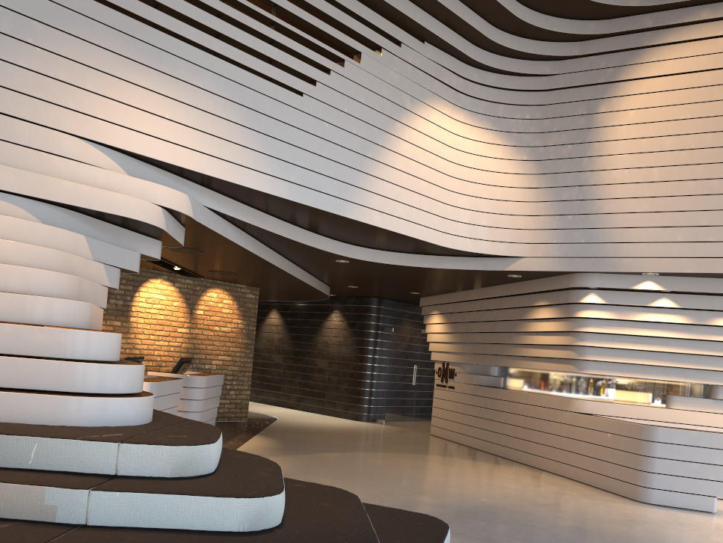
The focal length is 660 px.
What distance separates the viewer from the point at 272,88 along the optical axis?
6.47 meters

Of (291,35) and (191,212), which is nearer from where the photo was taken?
(191,212)

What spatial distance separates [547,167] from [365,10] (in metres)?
3.01

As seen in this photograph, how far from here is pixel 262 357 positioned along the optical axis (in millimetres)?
16453

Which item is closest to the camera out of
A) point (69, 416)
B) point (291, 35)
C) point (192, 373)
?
point (69, 416)

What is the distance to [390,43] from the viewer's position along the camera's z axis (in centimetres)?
776

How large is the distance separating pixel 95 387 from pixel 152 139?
2.53m

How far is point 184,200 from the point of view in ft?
19.1

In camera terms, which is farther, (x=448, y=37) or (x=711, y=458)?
(x=448, y=37)

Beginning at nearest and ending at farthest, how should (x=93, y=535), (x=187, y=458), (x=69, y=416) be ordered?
(x=93, y=535) → (x=187, y=458) → (x=69, y=416)

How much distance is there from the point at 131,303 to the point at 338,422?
16.3ft

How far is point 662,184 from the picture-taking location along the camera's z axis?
792 cm

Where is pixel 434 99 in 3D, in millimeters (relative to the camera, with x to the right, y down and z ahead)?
(881, -2066, 8295)

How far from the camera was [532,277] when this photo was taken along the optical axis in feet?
29.9

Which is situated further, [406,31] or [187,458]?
[406,31]

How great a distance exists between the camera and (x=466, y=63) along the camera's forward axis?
870 cm

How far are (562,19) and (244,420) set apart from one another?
8.35 metres

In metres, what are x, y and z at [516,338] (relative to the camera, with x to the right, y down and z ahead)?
(2.37, 1.02, 10.04)

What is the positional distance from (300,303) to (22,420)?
12.3m

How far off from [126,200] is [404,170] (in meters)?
3.57

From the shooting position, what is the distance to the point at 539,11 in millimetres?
8401

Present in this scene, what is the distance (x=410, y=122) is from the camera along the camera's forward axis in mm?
7958

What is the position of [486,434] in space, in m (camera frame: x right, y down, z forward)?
(2.08, 2.71, 10.74)
